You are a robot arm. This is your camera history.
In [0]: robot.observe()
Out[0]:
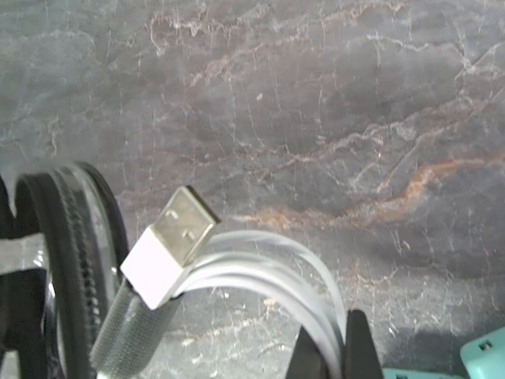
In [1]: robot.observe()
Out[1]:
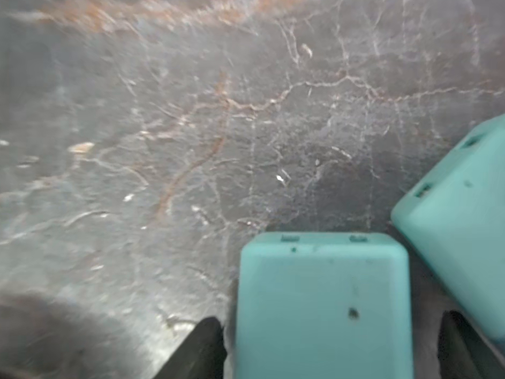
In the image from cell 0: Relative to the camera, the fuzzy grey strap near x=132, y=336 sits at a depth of 3.9 inches.
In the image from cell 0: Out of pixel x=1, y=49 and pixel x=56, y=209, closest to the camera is pixel x=56, y=209.
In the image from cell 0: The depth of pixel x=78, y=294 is 5.4 inches.
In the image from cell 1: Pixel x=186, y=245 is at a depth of 4.6 inches.
